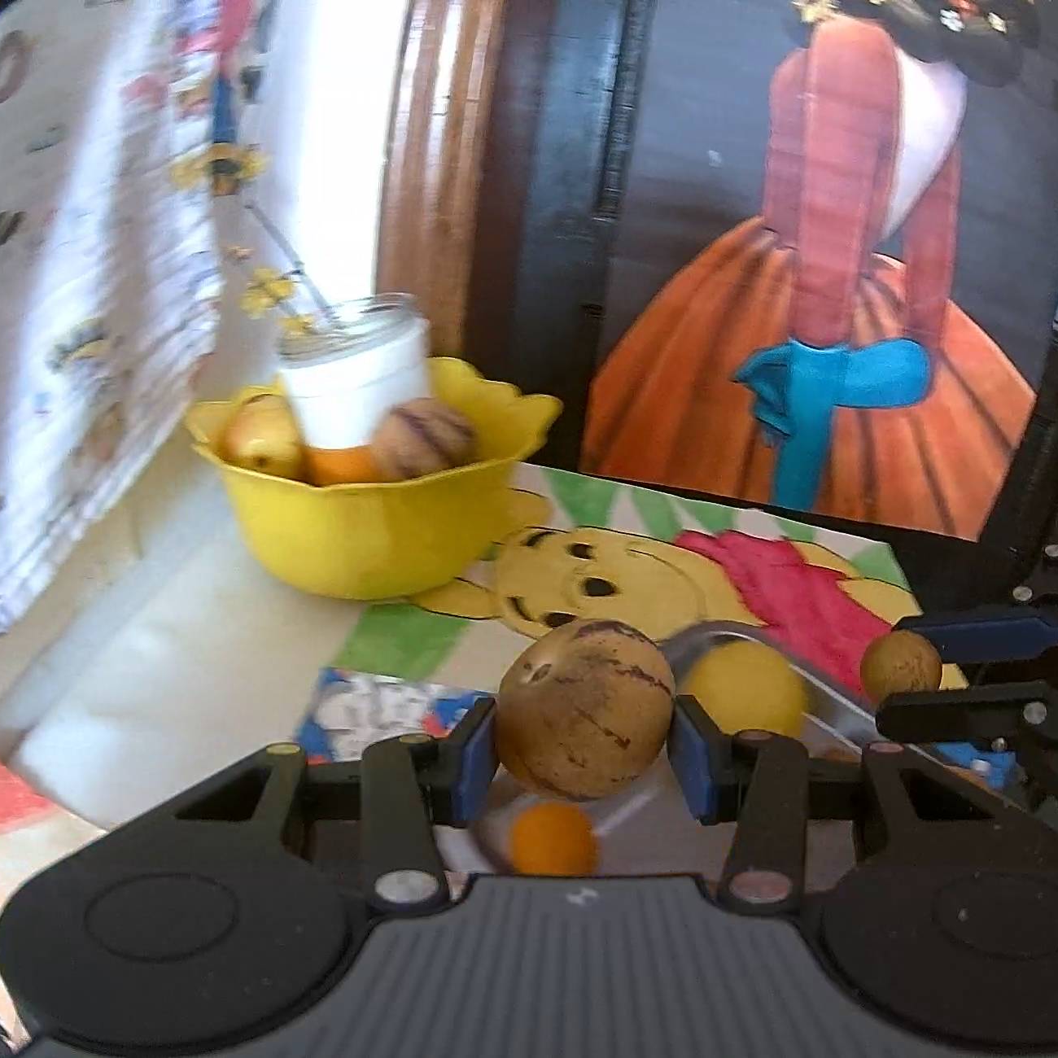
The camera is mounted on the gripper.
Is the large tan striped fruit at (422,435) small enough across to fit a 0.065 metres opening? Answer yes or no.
Yes.
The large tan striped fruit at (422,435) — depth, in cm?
26.3 centimetres.
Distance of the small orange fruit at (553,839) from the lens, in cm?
20.2 centimetres.
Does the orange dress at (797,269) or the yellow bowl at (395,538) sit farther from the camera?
The orange dress.
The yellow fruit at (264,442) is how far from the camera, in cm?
29.9 centimetres.
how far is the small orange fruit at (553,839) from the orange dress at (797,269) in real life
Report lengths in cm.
63.4 centimetres.
